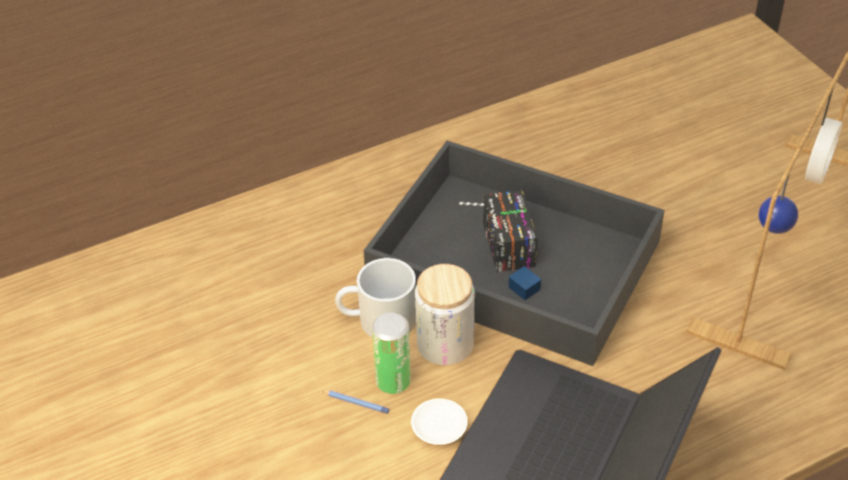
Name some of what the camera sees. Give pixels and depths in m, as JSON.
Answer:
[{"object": "mug", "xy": [383, 286], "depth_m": 2.001}, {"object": "ball", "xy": [780, 215], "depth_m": 1.799}]

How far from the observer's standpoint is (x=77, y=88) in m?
3.797

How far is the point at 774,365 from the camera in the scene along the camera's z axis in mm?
1910

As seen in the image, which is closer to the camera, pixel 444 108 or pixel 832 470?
pixel 832 470

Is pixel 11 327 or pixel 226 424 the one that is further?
pixel 11 327

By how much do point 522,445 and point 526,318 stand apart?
8.28 inches

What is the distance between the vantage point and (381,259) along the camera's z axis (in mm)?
1960

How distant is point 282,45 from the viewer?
12.898 ft

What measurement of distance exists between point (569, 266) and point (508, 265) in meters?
0.103

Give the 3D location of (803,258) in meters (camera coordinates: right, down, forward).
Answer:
(0.629, 0.031, 2.073)

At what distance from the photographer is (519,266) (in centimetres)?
205.8

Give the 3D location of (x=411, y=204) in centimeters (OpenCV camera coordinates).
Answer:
(-2.1, -6.0, 210.4)

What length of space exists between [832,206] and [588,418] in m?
0.649

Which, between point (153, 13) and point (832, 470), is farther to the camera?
point (153, 13)

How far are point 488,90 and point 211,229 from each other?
1.755m

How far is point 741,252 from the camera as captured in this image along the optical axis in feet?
6.843

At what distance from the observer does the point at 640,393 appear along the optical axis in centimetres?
186.5

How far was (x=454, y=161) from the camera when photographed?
7.215ft
